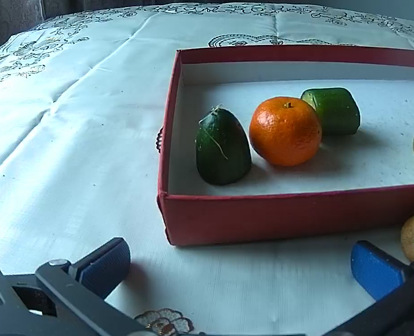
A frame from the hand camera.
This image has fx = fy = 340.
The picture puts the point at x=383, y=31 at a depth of 44cm.
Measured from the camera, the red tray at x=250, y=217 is 15cm away.
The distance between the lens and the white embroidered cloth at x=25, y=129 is 26cm.
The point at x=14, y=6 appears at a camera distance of 63cm.
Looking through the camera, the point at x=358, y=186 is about 18cm away.
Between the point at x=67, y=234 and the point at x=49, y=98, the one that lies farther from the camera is the point at x=49, y=98.
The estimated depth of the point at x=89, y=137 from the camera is 24cm.
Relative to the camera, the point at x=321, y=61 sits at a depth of 29cm.
